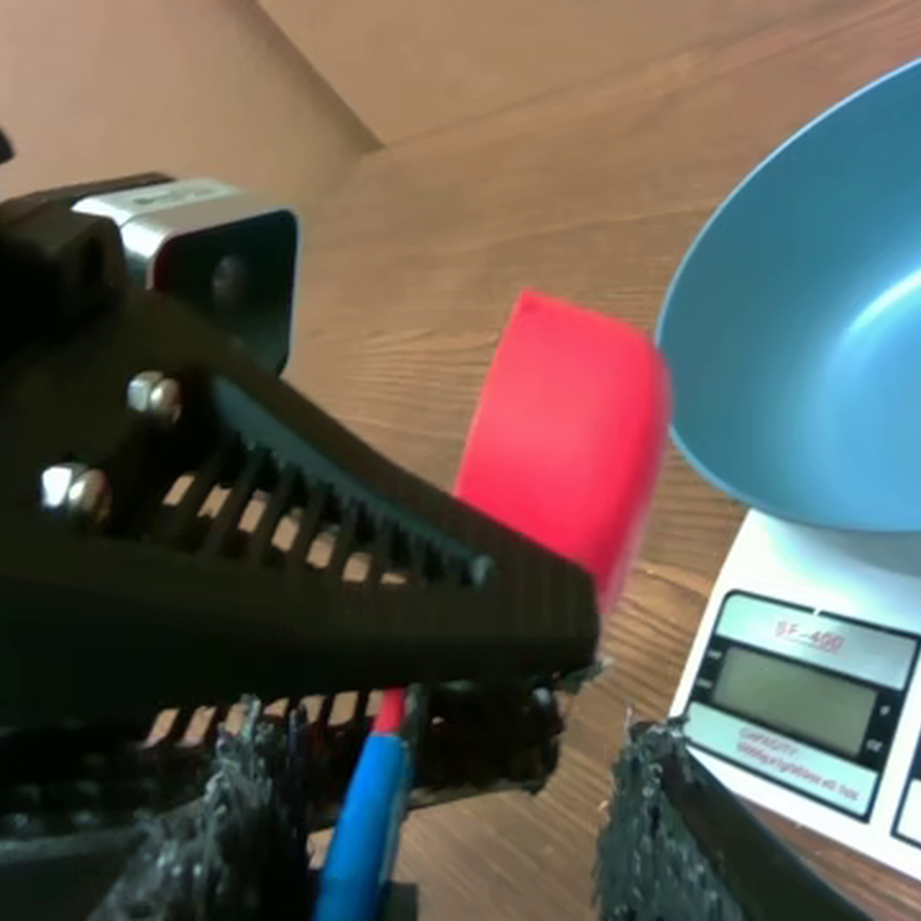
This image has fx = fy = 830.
The display at (807, 702) — how long is it in centimetres? Just the number. Answer: 4.8
Width across the display at (807, 702), please. (in centimetres) Just the number. Answer: 2.0
